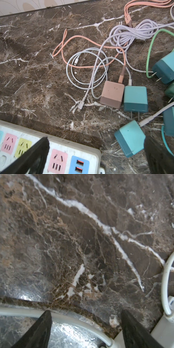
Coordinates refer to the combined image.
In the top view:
[request] The long white power strip at column 45, row 161 is the target. How far do I shift sideways and vertically to align?
[A] left by 5cm, down by 1cm [B] right by 5cm, down by 1cm
[reply] A
[request] My fingers vs the pink plug at column 112, row 96: how far apart, left to right?
[A] left by 3cm [B] right by 3cm
[reply] B
[request] My fingers vs the teal plug at column 129, row 138: how far apart, left to right?
[A] right by 6cm [B] left by 6cm
[reply] A
[request] How deep is the teal plug at column 129, row 138 relative to the fingertips, in the gripper's pointing direction?
[A] 5cm [B] 35cm [C] 9cm [D] 18cm
[reply] A
